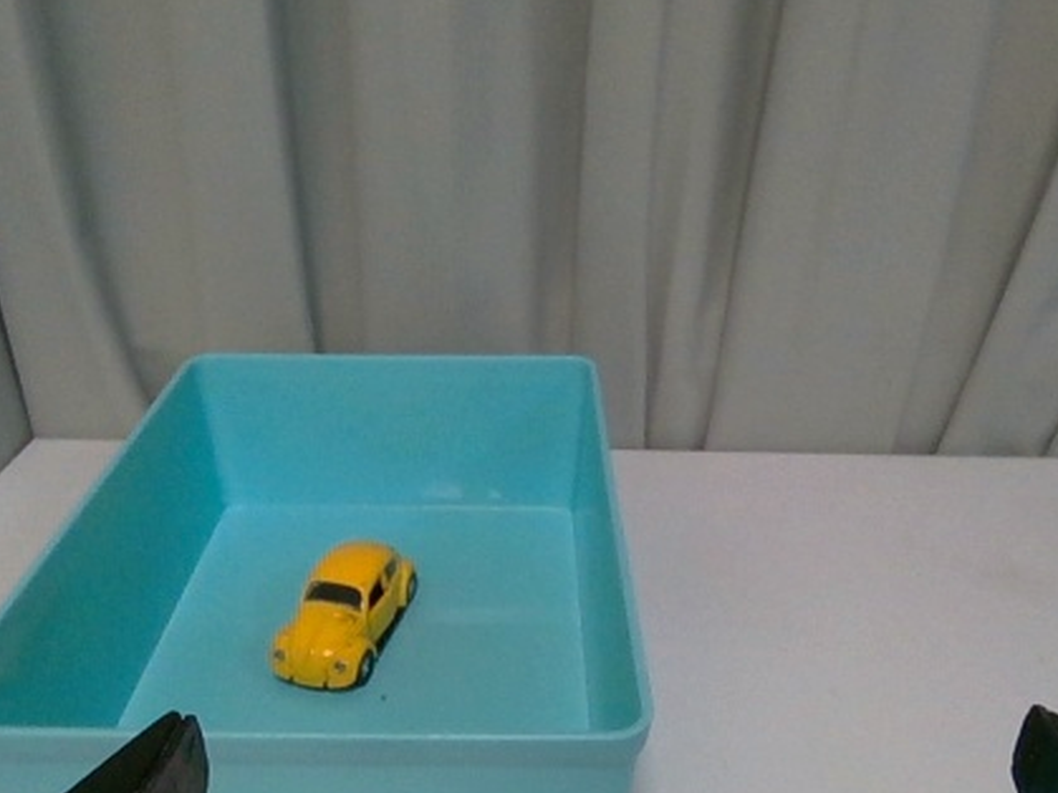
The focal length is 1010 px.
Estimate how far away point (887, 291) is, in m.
0.62
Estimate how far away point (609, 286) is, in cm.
61.7
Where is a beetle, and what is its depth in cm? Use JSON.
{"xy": [344, 614], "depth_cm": 46.7}
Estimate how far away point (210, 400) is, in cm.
59.3
